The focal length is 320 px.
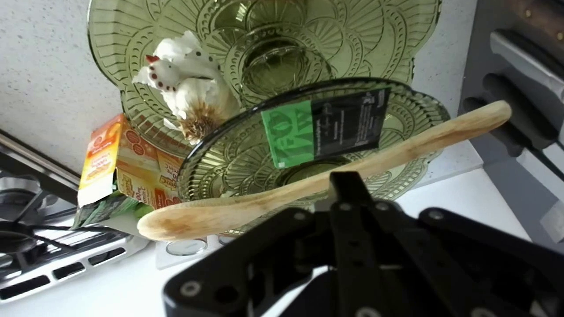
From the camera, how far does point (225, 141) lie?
0.670 ft

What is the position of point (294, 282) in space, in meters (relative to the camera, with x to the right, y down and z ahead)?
(0.004, 0.046, 0.120)

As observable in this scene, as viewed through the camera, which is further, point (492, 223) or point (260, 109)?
point (492, 223)

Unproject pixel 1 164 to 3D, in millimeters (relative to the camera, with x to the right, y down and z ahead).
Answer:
(-389, 6, 445)

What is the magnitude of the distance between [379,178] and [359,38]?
0.447 ft

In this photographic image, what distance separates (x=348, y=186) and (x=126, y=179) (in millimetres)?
337

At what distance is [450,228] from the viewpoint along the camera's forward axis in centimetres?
11.3

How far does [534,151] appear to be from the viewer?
395mm

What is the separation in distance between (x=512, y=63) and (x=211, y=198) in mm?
358

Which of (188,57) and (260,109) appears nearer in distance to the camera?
(260,109)

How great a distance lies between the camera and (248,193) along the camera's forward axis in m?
0.257

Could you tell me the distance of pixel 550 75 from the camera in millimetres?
313

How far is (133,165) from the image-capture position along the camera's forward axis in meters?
0.425

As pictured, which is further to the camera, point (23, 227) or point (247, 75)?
point (23, 227)

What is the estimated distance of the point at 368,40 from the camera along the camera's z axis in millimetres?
312

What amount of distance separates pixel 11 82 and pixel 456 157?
2.204ft

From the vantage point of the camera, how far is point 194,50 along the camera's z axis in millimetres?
262

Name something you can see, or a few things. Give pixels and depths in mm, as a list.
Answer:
- green-and-black packet (325, 128): 202 mm
- long wooden utensil (304, 188): 241 mm
